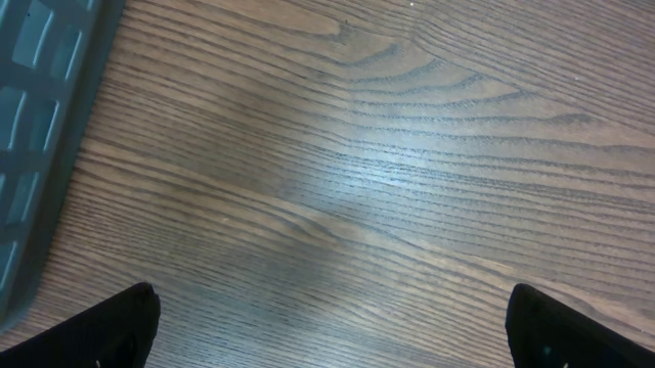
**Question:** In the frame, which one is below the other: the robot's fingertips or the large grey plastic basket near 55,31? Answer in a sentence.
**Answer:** In the frame, the robot's fingertips are below the large grey plastic basket near 55,31.

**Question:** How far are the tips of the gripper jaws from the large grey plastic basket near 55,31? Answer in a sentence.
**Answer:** From the end effector fingertips to the large grey plastic basket near 55,31 it is 0.164m.

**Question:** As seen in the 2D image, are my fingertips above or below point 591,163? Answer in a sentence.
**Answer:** In the 2D image, the fingertips are below point 591,163.

